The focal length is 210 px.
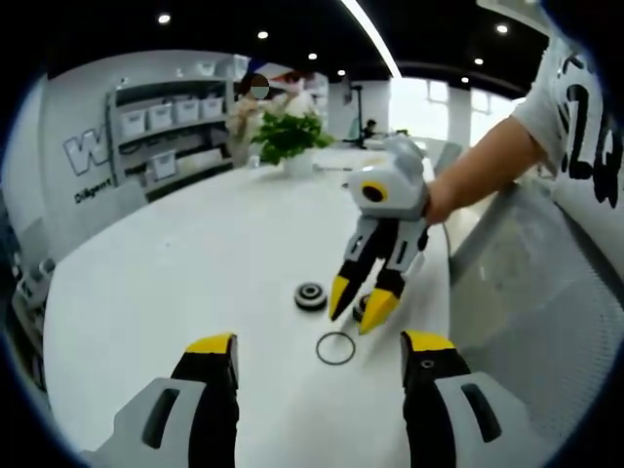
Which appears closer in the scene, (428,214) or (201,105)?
(428,214)

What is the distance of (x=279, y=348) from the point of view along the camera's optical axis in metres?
0.209

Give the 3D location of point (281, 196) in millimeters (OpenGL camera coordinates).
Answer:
(-116, 142, -659)

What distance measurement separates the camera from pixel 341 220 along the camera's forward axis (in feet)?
1.572

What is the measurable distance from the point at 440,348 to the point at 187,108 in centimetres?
246.8

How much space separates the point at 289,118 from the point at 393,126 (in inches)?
175.37

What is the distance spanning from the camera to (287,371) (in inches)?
7.22

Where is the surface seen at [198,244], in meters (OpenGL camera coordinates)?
(-0.267, -0.009, -0.415)

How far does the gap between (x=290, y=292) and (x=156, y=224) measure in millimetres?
567

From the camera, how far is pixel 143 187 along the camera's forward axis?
1.507 m

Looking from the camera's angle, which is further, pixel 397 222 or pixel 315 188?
pixel 315 188

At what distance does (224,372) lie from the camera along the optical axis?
0.213 feet

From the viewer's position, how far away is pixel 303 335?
0.225 m

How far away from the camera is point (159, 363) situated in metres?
0.168

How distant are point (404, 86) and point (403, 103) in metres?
0.490

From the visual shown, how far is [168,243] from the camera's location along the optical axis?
425 millimetres

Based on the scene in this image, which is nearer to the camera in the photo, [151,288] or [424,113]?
[151,288]

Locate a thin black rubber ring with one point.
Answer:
(335,348)
